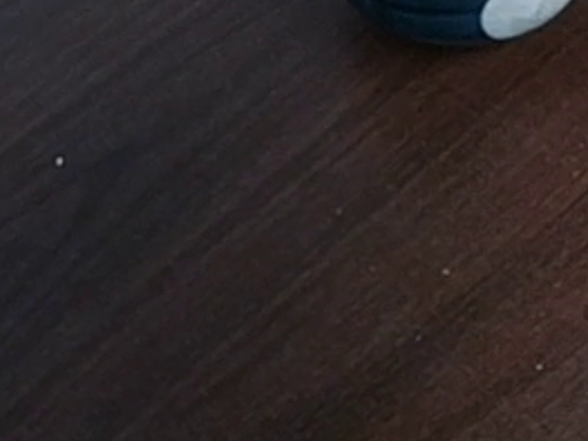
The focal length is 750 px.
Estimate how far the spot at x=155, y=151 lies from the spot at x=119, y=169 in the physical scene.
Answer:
1.6 centimetres
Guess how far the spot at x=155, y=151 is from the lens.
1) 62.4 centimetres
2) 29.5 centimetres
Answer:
2
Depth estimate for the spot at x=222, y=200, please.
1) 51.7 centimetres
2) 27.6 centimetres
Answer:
2
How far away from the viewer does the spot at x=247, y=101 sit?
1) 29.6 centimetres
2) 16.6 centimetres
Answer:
1
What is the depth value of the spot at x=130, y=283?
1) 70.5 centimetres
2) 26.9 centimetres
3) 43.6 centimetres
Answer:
2
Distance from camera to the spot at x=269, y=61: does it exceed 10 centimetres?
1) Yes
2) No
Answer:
1
